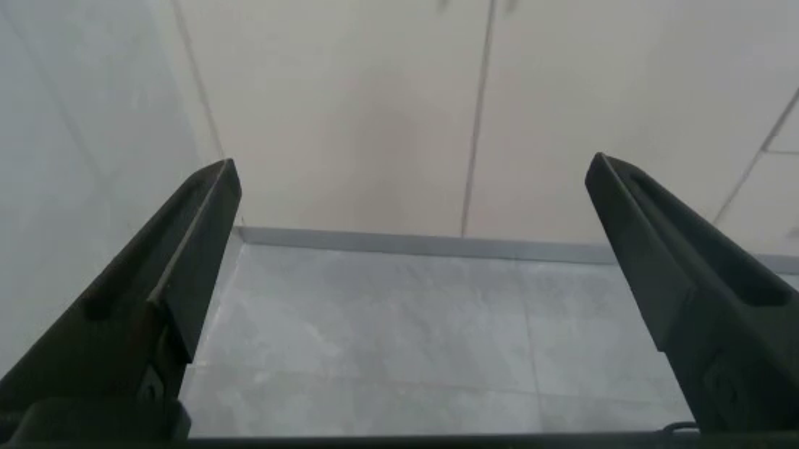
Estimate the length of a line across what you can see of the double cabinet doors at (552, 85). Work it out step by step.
True span ≈ 81.2 cm
Opposite edges: (203, 85), (796, 85)
Apparent span = 796 - 203 = 593 px
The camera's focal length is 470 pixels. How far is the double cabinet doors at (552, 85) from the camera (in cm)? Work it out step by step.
Distance = focal length * true span / apparent span = 470 * 81.2 / 593 = 64.4 cm
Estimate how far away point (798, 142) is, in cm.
65.5
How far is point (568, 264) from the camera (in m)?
0.897
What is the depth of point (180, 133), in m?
0.698
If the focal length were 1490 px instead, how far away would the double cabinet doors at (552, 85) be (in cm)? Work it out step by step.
Distance = focal length * true span / apparent span = 1490 * 81.2 / 593 = 204.0 cm
